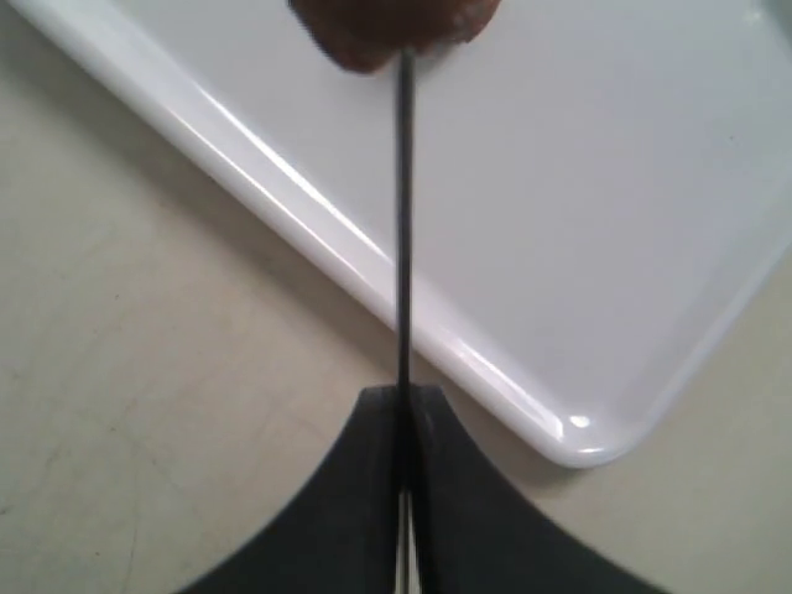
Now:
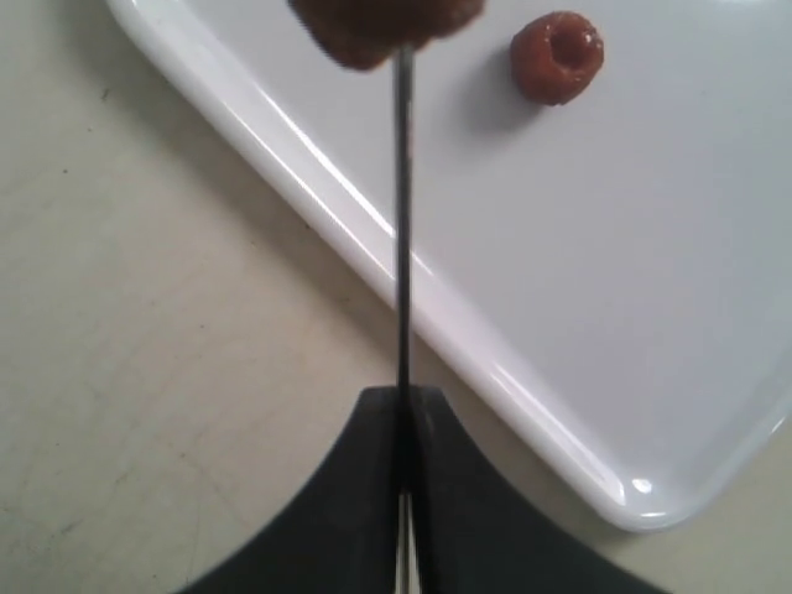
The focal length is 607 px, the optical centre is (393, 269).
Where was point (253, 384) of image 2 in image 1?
[179, 352]
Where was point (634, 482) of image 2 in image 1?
[571, 418]
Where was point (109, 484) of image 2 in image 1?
[38, 464]
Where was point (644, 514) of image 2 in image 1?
[585, 449]
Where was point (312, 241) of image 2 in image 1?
[226, 203]
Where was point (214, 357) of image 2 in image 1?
[135, 327]
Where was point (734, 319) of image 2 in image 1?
[659, 252]
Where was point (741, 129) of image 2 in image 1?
[653, 62]
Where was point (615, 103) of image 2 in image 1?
[524, 43]
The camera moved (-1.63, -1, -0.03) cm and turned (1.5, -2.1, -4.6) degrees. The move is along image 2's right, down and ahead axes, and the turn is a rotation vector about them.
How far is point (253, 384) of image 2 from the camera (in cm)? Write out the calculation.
Match in image 1: (179, 352)
Lens distortion: small
Without the rotation = (179, 352) rotated by (-1.5, 2.1, 4.6) degrees = (196, 351)
Parallax in x = 196 - 253 = -57 px
Pixels from centre = 196 - 393 = -197 px
Depth = (focal length · move right - pixels from centre · move ahead) / parallax = (607 · (-1.63) - (-197) · (-0.03)) / (-57) = (-989.41 - 5.91) / (-57) = -995.32 / (-57) = 17.5 cm
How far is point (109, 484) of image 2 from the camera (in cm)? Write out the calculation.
Match in image 1: (38, 464)
Lens distortion: small
Without the rotation = (38, 464) rotated by (-1.5, 2.1, 4.6) degrees = (50, 449)
Parallax in x = 50 - 109 = -59 px
Pixels from centre = 50 - 393 = -343 px
Depth = (focal length · move right - pixels from centre · move ahead) / parallax = (607 · (-1.63) - (-343) · (-0.03)) / (-59) = (-989.41 - 10.29) / (-59) = -999.7 / (-59) = 16.9 cm
